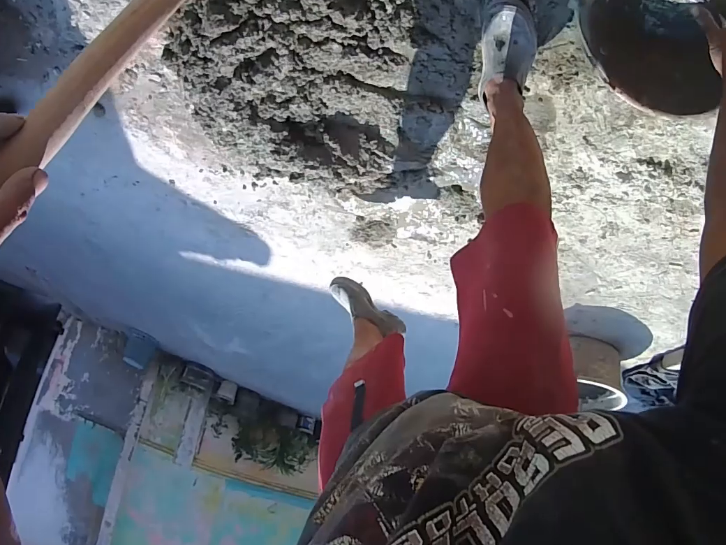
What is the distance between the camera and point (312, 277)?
6.175 feet

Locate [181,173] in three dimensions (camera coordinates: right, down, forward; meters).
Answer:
(-0.660, -0.353, 1.442)

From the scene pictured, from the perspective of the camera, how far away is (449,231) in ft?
4.588

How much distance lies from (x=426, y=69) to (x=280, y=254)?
110.1 centimetres

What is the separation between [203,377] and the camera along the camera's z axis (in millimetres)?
4305

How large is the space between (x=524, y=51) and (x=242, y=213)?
45.69 inches

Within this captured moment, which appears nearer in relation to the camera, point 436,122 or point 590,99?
point 590,99

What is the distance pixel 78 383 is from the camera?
4.223 m

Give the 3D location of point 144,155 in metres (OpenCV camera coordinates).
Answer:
(-0.802, -0.423, 1.395)

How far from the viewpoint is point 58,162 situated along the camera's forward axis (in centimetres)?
153.9

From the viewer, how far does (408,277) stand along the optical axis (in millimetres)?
1708

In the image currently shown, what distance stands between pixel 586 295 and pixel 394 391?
112.2 cm

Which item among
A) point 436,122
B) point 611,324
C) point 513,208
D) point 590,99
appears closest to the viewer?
point 513,208

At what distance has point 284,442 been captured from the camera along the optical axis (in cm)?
441.1

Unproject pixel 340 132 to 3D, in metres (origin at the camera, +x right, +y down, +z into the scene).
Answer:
(-0.059, -0.360, 1.071)

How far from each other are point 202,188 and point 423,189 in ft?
2.622

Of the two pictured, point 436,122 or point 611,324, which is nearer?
point 436,122

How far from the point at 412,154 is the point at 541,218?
0.562 metres

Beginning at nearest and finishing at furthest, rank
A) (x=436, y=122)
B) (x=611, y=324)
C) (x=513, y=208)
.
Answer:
1. (x=513, y=208)
2. (x=436, y=122)
3. (x=611, y=324)

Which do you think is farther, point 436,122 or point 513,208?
point 436,122

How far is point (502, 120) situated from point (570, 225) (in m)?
0.616

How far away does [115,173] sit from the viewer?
60.89 inches

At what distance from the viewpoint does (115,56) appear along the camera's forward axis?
22.9 centimetres
